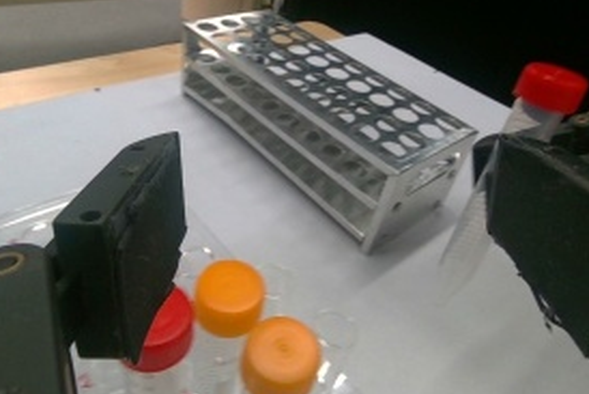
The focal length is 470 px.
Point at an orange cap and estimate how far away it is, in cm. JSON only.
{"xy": [282, 352], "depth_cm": 12.2}
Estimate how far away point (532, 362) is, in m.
0.274
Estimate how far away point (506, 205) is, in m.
0.099
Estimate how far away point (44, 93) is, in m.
0.451
